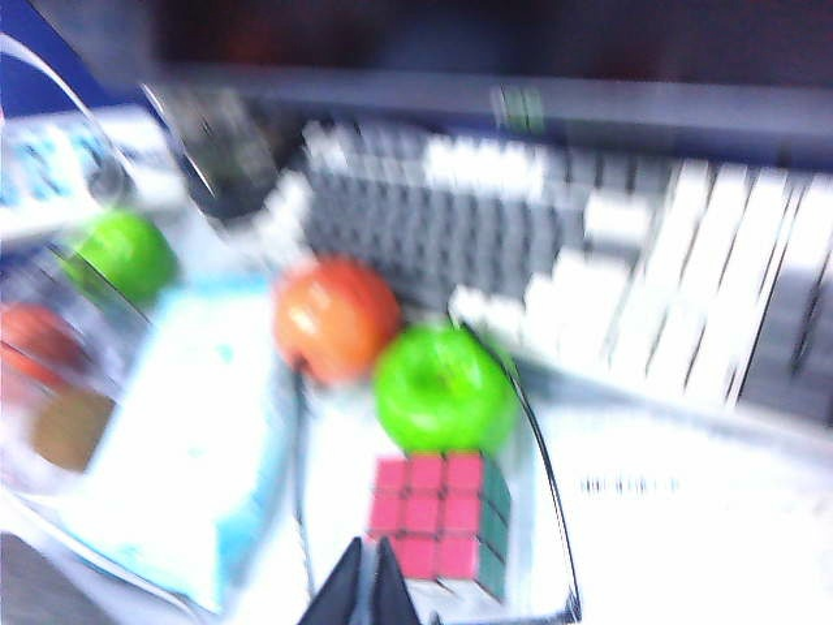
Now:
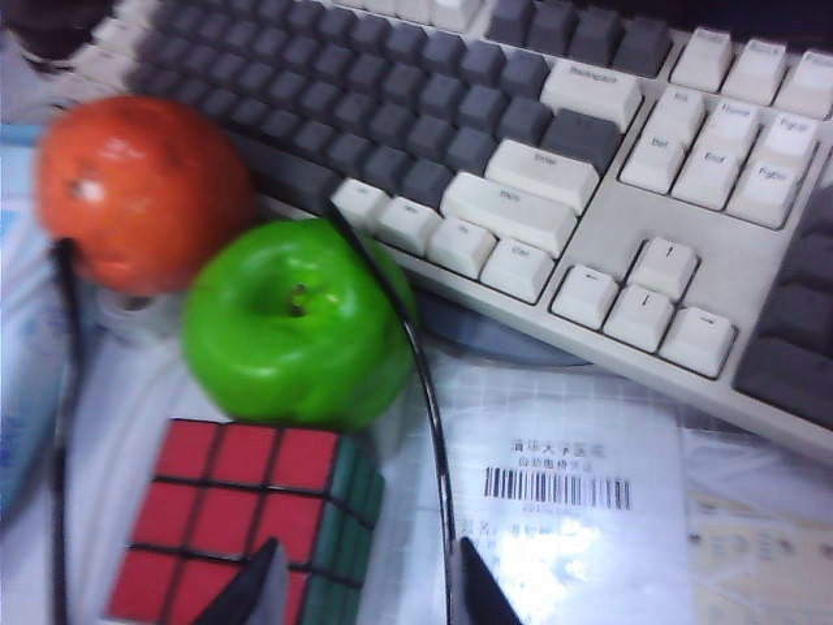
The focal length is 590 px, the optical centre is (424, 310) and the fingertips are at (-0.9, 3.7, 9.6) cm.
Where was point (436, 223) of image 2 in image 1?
[523, 317]
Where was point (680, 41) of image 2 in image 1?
[675, 169]
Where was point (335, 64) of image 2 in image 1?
[440, 215]
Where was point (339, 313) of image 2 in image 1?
[472, 383]
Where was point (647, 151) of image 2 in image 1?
[661, 252]
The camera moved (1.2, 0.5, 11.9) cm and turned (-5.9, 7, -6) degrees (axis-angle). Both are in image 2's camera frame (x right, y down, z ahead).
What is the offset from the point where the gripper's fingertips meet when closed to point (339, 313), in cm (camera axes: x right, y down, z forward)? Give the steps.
Match in image 1: (472, 383)
Lens distortion: small
Corrected for the turn = (472, 383) rotated by (5.9, -7, 6) degrees = (395, 323)
Shift in x = 395 - 339 = 56 px
Pixels from centre = 395 - 424 = -29 px
Depth = (focal length * move right - pixels from centre * move ahead) / shift = (590 * 1.2 - (-29) * 11.9) / 56 = (708 - (-345.1)) / 56 = 1053.1 / 56 = 18.8 cm
Right of the camera = (x - centre x) * depth / focal length = (339 - 424) * 18.8 / 590 = -2.7 cm
Down from the camera = (y - centre y) * depth / focal length = (313 - 310) * 18.8 / 590 = 0.1 cm
From the fingertips = (right, down, depth) - fingertips = (-2.7, 0.1, 18.8) - (-0.9, 3.7, 9.6) = (-1.8, -3.6, 9.2) cm
Is that point where the fingertips would close? no
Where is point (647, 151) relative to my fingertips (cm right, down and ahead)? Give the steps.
Match in image 1: (661, 252)
Lens distortion: small
Corrected for the turn = (661, 252) rotated by (5.9, -7, 6) degrees = (591, 214)
Shift in y = 214 - 151 = 63 px
Pixels from centre = 214 - 310 = -96 px
Depth = (focal length * move down - pixels from centre * move ahead) / shift = (590 * 0.5 - (-96) * 11.9) / 63 = (295 - (-1142.4)) / 63 = 1437.4 / 63 = 22.8 cm
Right of the camera = (x - centre x) * depth / focal length = (647 - 424) * 22.8 / 590 = 8.6 cm
Down from the camera = (y - centre y) * depth / focal length = (151 - 310) * 22.8 / 590 = -6.1 cm
From the fingertips = (right, down, depth) - fingertips = (8.6, -6.1, 22.8) - (-0.9, 3.7, 9.6) = (9.5, -9.8, 13.2) cm
Is that point where the fingertips would close? no
